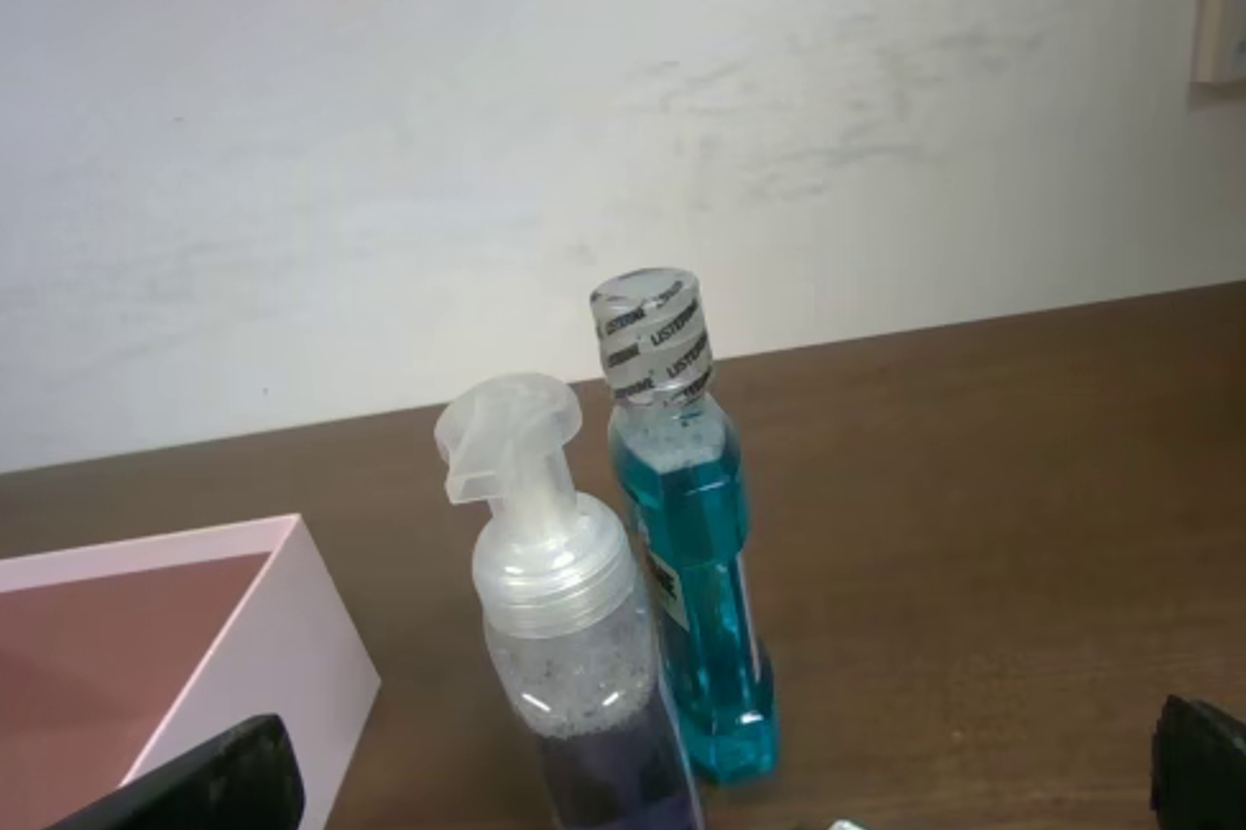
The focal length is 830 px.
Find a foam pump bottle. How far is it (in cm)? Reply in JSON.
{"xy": [555, 565], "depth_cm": 20.6}
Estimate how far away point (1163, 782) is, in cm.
8.5
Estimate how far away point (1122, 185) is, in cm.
57.2
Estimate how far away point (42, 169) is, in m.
0.554
